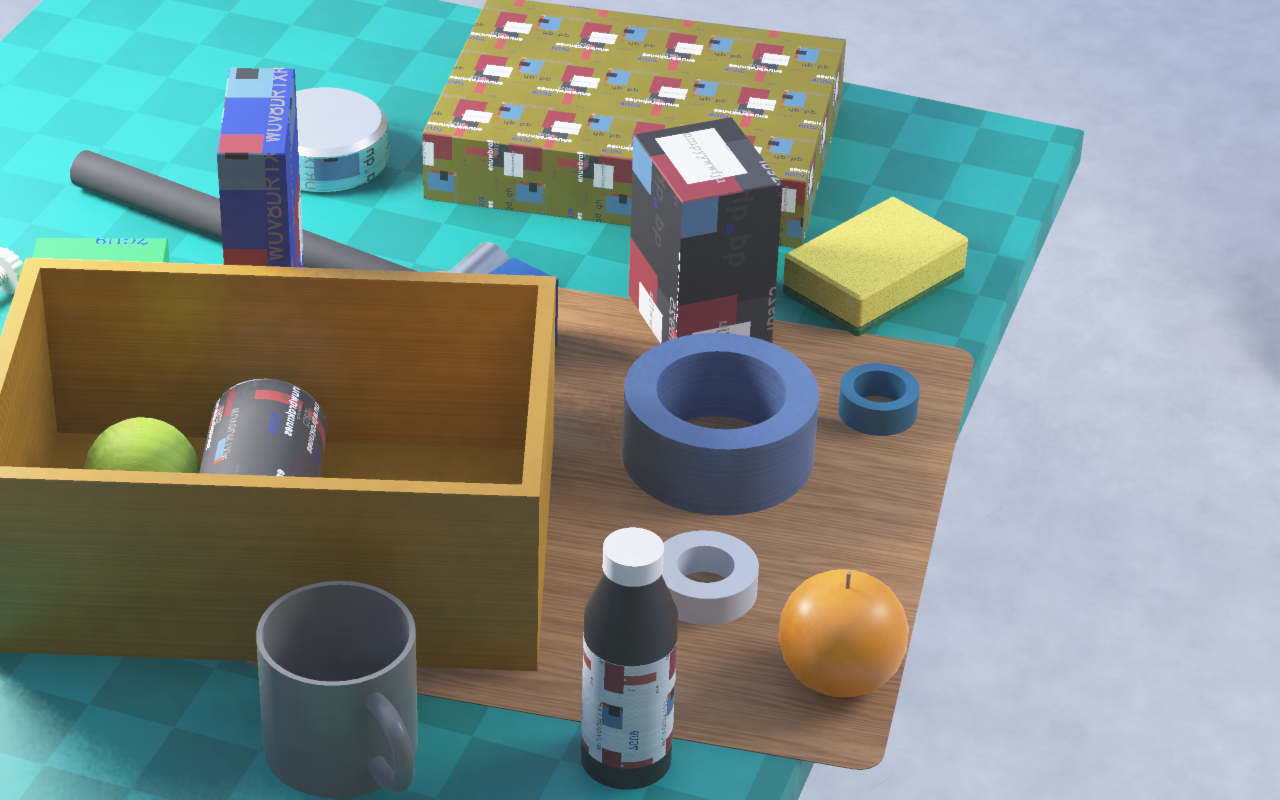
Which object has the greater depth, the box at (x=609, y=82) or the point at (x=657, y=743)?
Answer:
The box at (x=609, y=82)
The box at (x=609, y=82) to the point at (x=892, y=341), how far? (in metres)
Answer:
0.29 metres
I'd like to know the distance between the sponge at (x=874, y=266) and the point at (x=1196, y=757). (in metres)
Answer:
0.88 metres
From the camera, how far is the point at (x=688, y=483)? (in metres)
Answer:
1.75 metres
